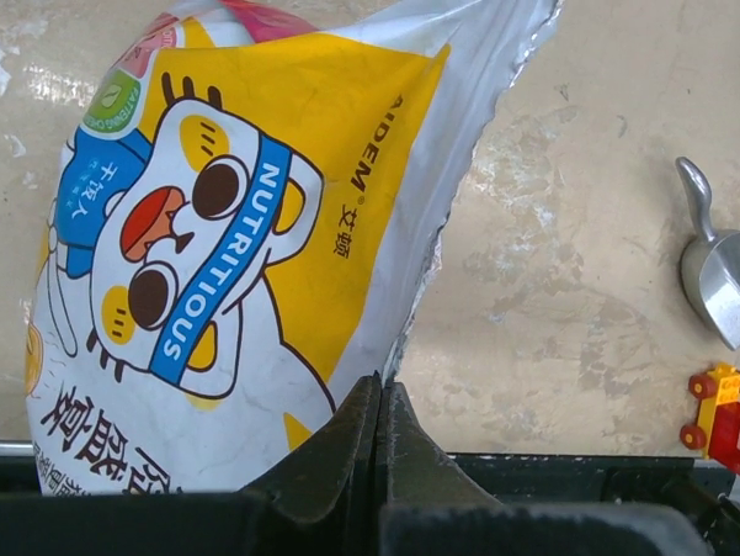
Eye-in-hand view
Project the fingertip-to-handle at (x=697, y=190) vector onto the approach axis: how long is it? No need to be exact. 31 cm
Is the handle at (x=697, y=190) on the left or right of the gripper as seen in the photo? right
